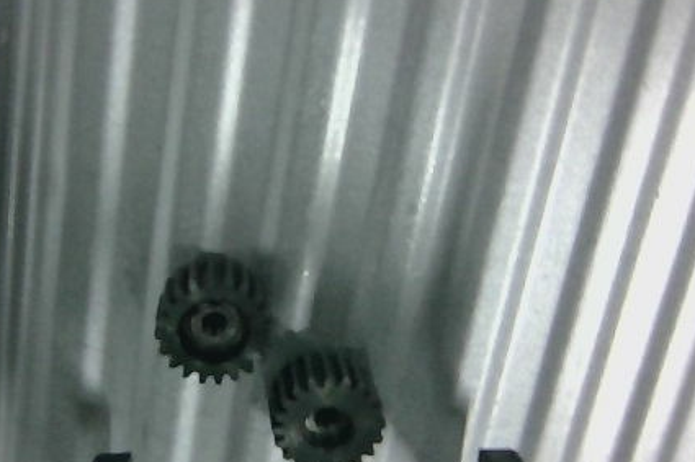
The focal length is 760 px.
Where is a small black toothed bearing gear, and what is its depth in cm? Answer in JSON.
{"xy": [213, 314], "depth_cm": 13.9}
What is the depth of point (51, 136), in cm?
13.9
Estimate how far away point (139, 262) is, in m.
0.145
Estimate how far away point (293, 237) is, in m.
0.144
